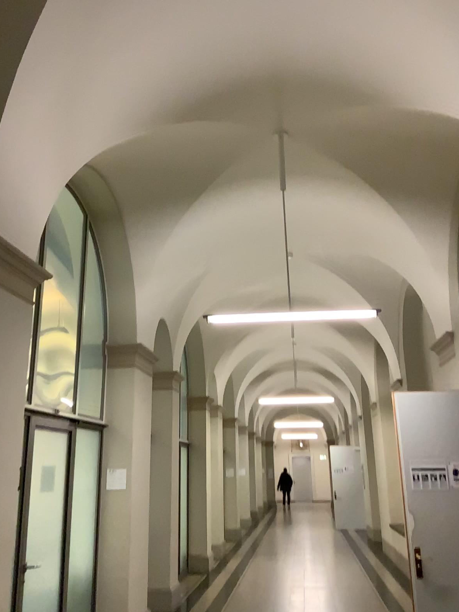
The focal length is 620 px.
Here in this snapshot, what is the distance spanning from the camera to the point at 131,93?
4.45 m

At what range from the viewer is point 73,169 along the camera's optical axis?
4.60 meters

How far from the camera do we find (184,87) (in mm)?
4731

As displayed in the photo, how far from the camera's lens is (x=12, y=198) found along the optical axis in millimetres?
3812

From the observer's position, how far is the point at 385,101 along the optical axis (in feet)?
15.8

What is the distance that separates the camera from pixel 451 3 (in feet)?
11.7

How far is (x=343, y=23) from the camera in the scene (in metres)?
4.13

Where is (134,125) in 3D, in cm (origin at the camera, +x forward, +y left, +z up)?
(489, 76, 145)

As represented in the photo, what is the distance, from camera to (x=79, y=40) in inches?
146

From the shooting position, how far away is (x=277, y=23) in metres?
4.24

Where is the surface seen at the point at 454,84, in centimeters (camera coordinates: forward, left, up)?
(413, -152, 149)

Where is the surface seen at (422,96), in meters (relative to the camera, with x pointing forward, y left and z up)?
(4.46, -1.41, 1.52)
